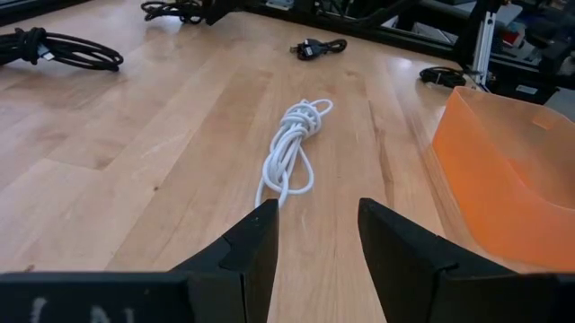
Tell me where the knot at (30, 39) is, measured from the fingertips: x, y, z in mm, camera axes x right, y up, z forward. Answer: -267, 144, 177
